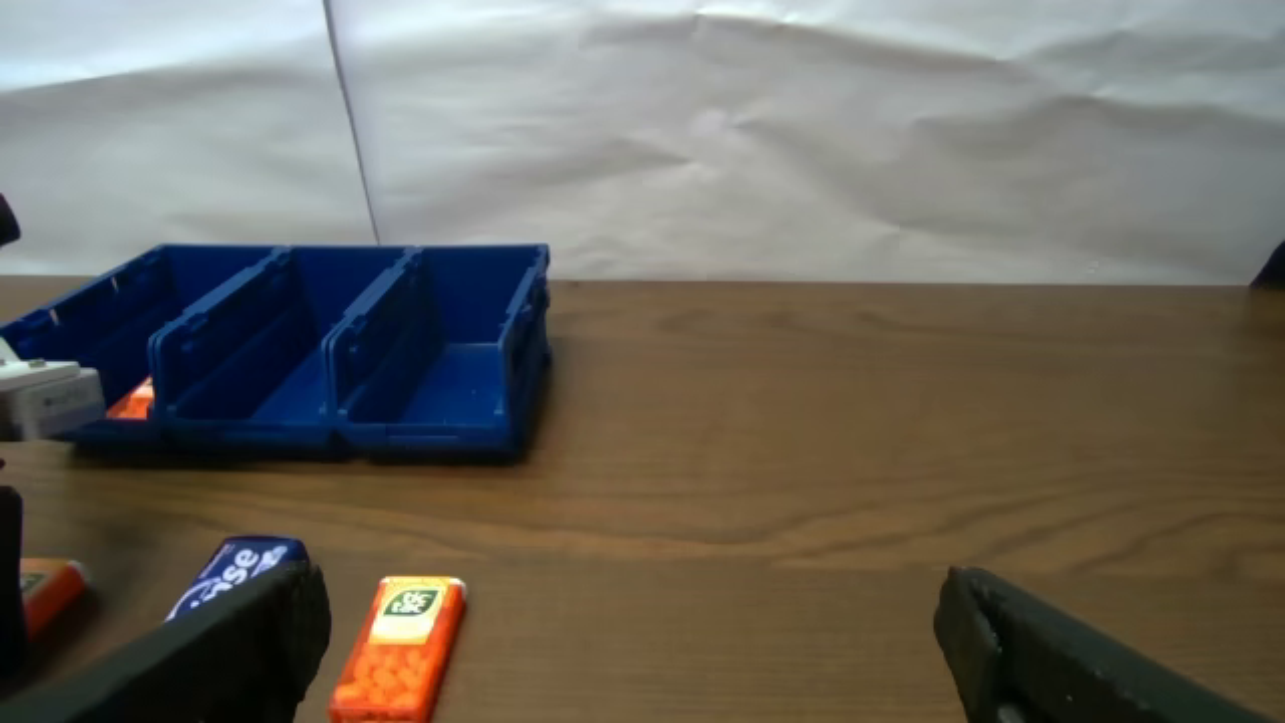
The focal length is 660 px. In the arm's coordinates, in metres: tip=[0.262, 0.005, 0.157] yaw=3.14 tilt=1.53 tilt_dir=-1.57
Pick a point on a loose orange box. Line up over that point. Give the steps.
Loose orange box: at (402, 643)
Where the gripper would land: below the image
Offset right in the image ~ -0.100 m
Offset up in the image ~ 0.097 m
Image right, in the arm's axes = (cos(yaw), sin(yaw)) = (cos(3.14), sin(3.14)) = (-1.000, 0.002)
Image up, in the arm's axes = (-sin(yaw), cos(yaw)) = (-0.002, -1.000)
Move = offset right * image right + offset up * image up = -0.100 * (-1.000, 0.002) + 0.097 * (-0.002, -1.000) = (0.100, -0.097) m
Goal = tip + move = (0.262, 0.005) + (0.100, -0.097) = (0.362, -0.092) m
Distance to move = sqrt(0.100**2 + (-0.097)**2) = 0.139 m
Lined up to begin with (within 0.02 m)? 0.139 >= 0.02, so no
